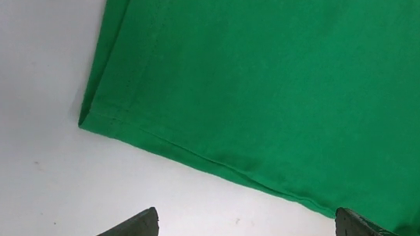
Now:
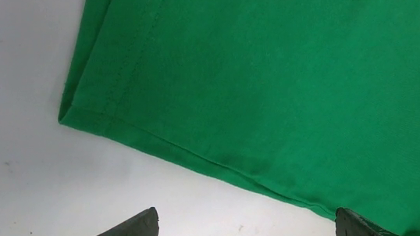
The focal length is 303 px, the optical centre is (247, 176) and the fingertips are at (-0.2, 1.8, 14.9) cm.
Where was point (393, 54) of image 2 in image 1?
[367, 61]
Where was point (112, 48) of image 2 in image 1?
[122, 64]
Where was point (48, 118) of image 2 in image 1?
[69, 123]
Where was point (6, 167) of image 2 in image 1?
[36, 166]
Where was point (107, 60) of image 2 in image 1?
[118, 75]
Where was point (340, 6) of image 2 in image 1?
[316, 22]
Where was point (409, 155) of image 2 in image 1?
[392, 153]
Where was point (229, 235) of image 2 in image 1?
[228, 227]
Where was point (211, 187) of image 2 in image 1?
[209, 182]
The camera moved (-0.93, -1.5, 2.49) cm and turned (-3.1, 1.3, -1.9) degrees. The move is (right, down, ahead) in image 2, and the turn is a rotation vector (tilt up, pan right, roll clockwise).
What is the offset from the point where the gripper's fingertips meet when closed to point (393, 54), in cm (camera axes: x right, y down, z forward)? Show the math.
Match in image 1: (367, 61)
Lens distortion: small
With the camera's turn undone = (367, 61) rotated by (3.1, -1.3, 1.9) degrees = (366, 47)
Parallax in x = 366 - 393 = -27 px
Pixels from centre = 366 - 247 = 119 px
Depth = (focal length * move right - pixels from centre * move ahead) / parallax = (303 * (-0.93) - 119 * 2.49) / (-27) = (-281.79 - 296.31) / (-27) = -578.1 / (-27) = 21.4 cm
Right of the camera = (x - centre x) * depth / focal length = (393 - 247) * 21.4 / 303 = 10.3 cm
Down from the camera = (y - centre y) * depth / focal length = (54 - 176) * 21.4 / 303 = -8.6 cm
From the fingertips = (right, down, depth) - fingertips = (10.3, -8.6, 21.4) - (-0.2, 1.8, 14.9) = (10.5, -10.4, 6.5) cm
Would the fingertips close on that exact spot? no
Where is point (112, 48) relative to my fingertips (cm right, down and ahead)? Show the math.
Match in image 1: (122, 64)
Lens distortion: small
With the camera's turn undone = (122, 64) rotated by (3.1, -1.3, 1.9) degrees = (115, 39)
Parallax in y = 39 - 48 = -9 px, too small to triangulate
Depth ~ 14.0 cm
Right of the camera = (x - centre x) * depth / focal length = (112 - 247) * 14.0 / 303 = -6.2 cm
Down from the camera = (y - centre y) * depth / focal length = (48 - 176) * 14.0 / 303 = -5.9 cm
From the fingertips = (right, down, depth) - fingertips = (-6.2, -5.9, 14.0) - (-0.2, 1.8, 14.9) = (-6.0, -7.7, -0.9) cm
Would the fingertips close on that exact spot? no
